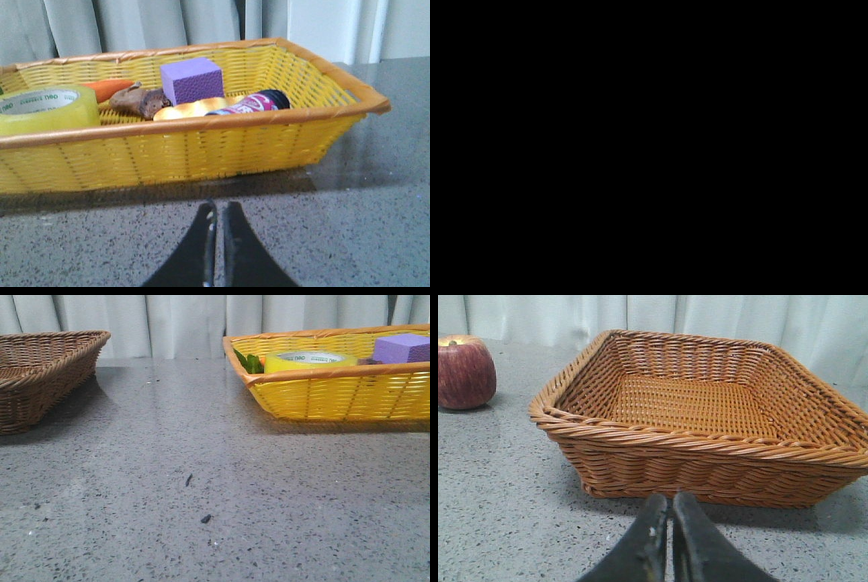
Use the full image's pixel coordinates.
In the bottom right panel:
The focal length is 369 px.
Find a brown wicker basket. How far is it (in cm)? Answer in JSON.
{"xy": [714, 452], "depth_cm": 21.4}
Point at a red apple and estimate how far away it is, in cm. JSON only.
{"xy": [461, 372], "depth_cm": 34.3}
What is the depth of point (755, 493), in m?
0.257
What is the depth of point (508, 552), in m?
0.210
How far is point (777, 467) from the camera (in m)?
0.226
